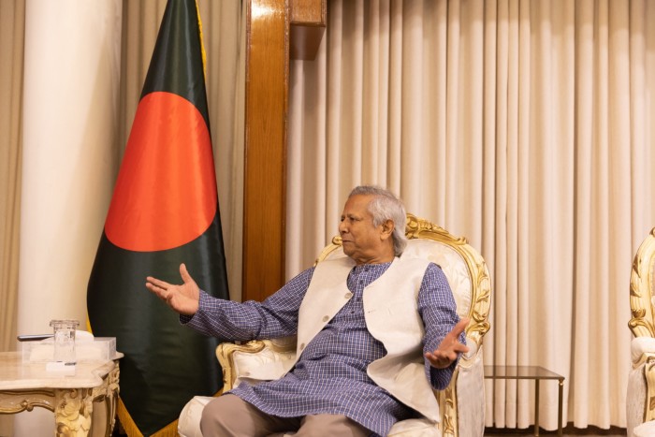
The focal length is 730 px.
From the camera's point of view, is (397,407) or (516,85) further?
(516,85)

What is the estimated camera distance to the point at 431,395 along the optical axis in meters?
2.23

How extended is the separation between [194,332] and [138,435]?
46 centimetres

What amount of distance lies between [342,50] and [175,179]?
126 cm

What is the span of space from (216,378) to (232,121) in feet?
4.46

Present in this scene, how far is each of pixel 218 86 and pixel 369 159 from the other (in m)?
0.86

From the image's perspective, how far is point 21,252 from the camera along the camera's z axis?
10.7 ft

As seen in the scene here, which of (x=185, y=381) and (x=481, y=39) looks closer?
(x=185, y=381)

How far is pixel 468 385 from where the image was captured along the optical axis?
2383 millimetres

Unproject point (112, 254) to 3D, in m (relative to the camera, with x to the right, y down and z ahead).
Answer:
(-0.88, 0.15, 3.01)

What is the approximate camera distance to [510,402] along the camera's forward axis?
147 inches

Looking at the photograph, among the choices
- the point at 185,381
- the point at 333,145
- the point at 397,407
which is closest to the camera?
the point at 397,407

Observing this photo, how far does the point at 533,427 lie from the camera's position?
380 centimetres

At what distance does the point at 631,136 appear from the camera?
386 centimetres

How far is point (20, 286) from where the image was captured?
10.6 ft

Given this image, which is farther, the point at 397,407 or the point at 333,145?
the point at 333,145

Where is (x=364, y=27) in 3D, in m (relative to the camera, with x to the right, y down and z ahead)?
(0.19, -1.00, 3.84)

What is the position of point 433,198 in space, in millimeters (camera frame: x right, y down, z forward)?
(554, -102, 3824)

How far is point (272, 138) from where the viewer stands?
10.5 ft

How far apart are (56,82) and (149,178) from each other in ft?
2.24

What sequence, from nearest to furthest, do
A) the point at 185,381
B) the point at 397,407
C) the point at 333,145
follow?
the point at 397,407
the point at 185,381
the point at 333,145

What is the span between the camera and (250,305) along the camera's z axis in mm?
2629

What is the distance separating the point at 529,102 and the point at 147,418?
7.94 feet
